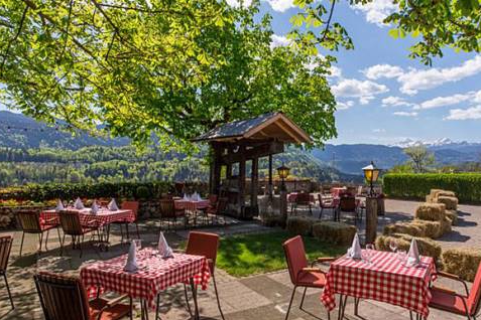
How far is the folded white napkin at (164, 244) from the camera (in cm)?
433.4
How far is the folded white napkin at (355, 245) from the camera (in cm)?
420.7
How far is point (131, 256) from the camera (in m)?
3.746
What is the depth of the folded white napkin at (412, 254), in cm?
404.1
